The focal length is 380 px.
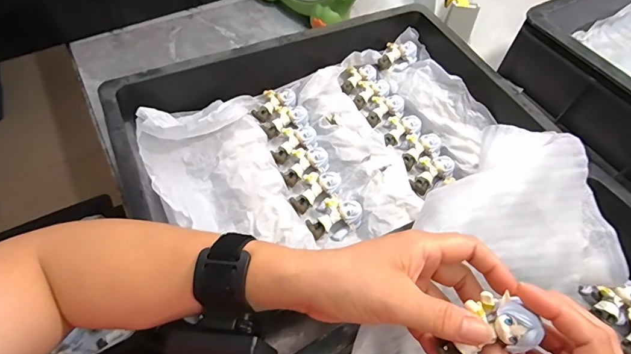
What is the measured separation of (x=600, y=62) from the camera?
0.434 metres

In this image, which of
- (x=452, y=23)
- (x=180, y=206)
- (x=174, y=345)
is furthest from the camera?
(x=452, y=23)

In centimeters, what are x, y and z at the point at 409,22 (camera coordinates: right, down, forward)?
(13.1, -21.5, 52.7)

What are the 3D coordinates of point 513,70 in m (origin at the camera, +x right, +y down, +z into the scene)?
(0.290, -0.156, 0.553)

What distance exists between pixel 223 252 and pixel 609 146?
0.488 metres

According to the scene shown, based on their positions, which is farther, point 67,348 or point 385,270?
point 67,348

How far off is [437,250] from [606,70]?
363mm

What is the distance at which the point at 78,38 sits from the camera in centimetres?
61.5

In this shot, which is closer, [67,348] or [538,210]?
[538,210]

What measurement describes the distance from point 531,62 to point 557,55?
5.2cm

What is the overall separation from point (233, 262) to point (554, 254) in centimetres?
27.7

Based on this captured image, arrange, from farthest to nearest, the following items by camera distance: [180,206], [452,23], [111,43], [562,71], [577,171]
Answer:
[111,43] → [452,23] → [562,71] → [180,206] → [577,171]

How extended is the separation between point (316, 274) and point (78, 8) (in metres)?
0.592

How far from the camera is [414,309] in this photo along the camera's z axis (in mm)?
211

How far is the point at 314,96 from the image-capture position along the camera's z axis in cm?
50.2

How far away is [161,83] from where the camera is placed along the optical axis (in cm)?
42.9

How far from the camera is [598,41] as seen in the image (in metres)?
0.580

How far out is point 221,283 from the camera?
23.7 centimetres

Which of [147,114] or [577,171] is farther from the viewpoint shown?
[147,114]

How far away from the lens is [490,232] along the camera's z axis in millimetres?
311

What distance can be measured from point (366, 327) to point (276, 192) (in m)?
0.187

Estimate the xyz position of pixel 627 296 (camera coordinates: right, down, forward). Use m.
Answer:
(0.316, 0.121, 0.384)

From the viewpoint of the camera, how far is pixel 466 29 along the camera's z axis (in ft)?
1.804
